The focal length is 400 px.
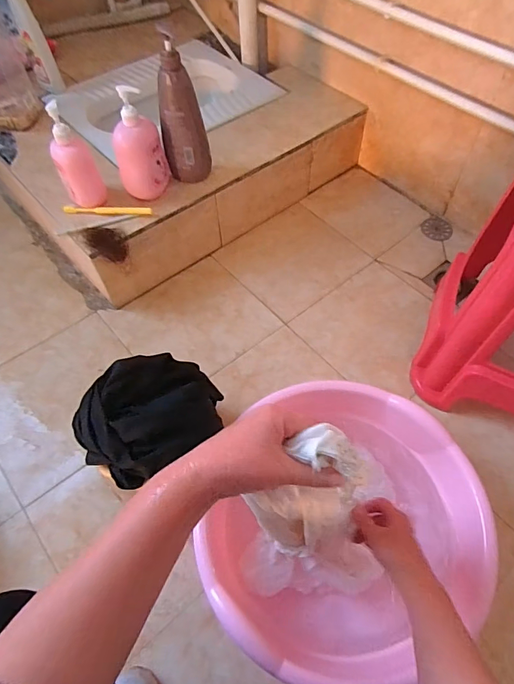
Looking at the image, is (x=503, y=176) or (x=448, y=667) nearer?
(x=448, y=667)

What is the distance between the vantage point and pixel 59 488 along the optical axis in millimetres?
694

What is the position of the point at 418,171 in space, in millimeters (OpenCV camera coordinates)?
(411, -432, 1029)

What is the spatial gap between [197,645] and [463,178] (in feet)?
3.515

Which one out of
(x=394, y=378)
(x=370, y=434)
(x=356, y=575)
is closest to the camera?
(x=356, y=575)

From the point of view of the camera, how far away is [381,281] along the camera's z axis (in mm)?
931

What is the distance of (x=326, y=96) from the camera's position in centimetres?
105.7

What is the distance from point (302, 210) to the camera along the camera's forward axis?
106.0 cm

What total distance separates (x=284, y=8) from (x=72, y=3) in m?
0.624

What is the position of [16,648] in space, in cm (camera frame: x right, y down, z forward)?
(-13.9, 17.8, 23.0)

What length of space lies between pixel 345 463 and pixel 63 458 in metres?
0.601

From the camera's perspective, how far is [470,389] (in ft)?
2.237

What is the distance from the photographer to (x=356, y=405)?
2.008 feet

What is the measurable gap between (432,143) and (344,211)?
9.68 inches

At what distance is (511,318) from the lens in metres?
0.569

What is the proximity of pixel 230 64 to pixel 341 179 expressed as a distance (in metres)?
0.447

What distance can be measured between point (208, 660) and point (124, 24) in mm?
1612

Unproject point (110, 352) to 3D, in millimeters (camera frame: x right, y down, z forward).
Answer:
(-299, 24, 837)

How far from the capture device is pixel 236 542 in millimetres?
566

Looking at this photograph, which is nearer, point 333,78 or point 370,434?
point 370,434

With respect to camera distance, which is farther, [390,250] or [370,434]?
[390,250]

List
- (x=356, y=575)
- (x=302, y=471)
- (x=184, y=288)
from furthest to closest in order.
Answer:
(x=184, y=288)
(x=356, y=575)
(x=302, y=471)

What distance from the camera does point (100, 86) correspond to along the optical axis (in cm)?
109.4
